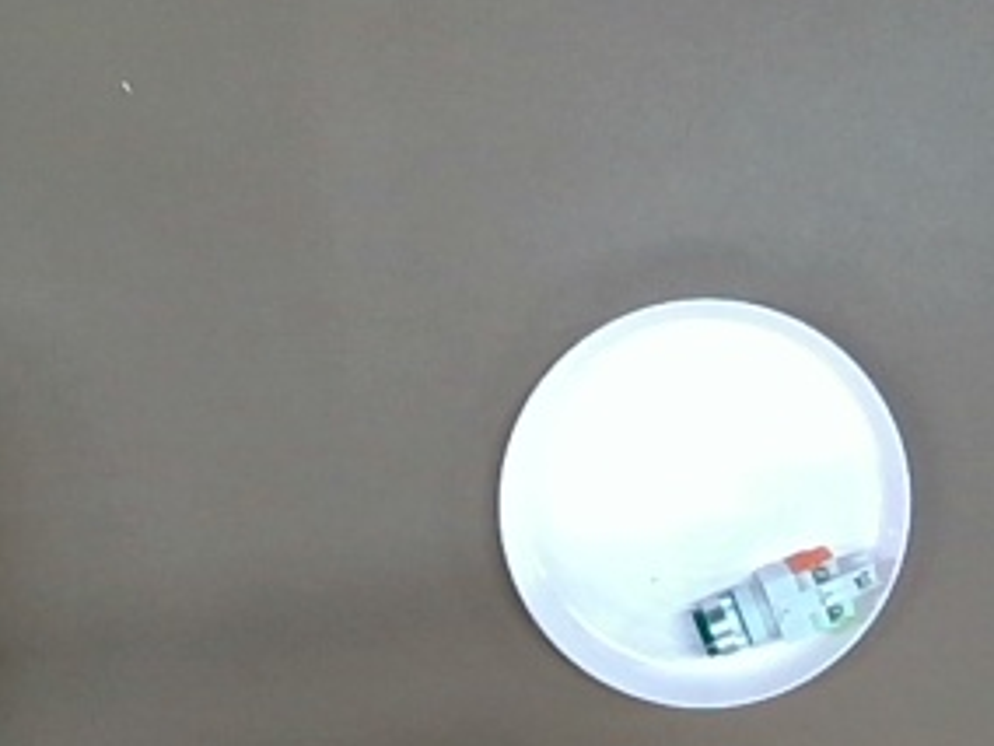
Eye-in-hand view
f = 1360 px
how wide the white plate is?
Answer:
185 millimetres
How much distance separates the camera from the white plate?
Answer:
622 millimetres
